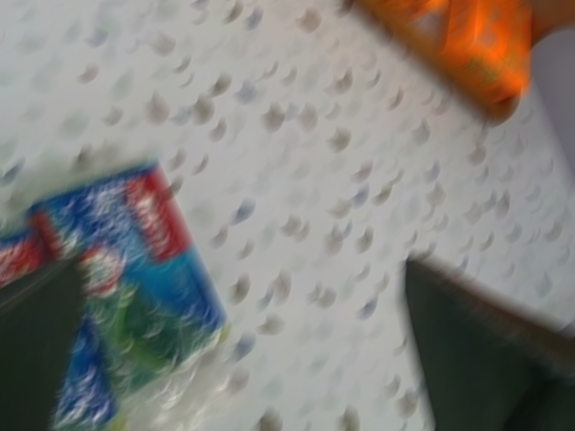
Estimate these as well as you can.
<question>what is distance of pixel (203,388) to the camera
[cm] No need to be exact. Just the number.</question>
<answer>38</answer>
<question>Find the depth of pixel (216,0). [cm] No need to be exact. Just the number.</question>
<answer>47</answer>
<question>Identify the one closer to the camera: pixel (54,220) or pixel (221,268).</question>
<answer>pixel (54,220)</answer>
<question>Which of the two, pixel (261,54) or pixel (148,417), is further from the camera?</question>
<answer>pixel (261,54)</answer>
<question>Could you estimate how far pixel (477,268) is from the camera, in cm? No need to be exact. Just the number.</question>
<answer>60</answer>
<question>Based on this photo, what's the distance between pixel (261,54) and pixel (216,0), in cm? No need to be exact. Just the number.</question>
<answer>6</answer>
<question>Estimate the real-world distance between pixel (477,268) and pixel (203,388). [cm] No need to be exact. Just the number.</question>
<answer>35</answer>
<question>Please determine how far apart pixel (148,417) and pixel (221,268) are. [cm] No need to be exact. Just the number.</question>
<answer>14</answer>
